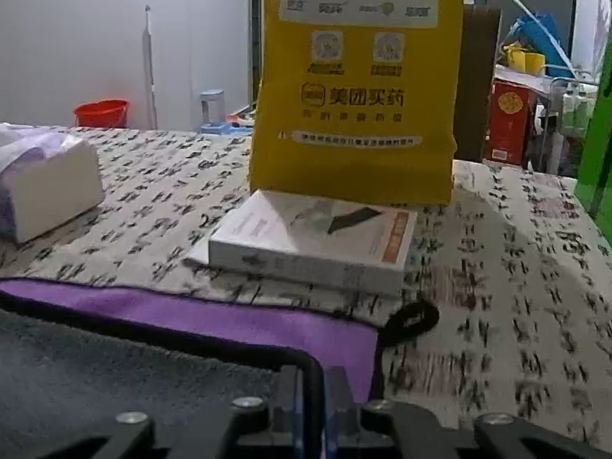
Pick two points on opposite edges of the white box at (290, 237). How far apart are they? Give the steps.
Real size ≈ 13.1 cm
Edges: (217, 227), (407, 254)
Apparent size = √((407 − 217)² + (254 − 227)²) = 192 px
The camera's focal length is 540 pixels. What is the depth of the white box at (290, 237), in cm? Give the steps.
Depth = focal length × real size / apparent size = 540 × 13.1 / 192 = 36.8 cm
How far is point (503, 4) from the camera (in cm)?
252.9
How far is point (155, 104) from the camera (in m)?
2.819
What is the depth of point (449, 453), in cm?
7.7
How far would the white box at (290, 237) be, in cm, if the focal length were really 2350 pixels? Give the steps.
Depth = focal length × real size / apparent size = 2350 × 13.1 / 192 = 160.3 cm
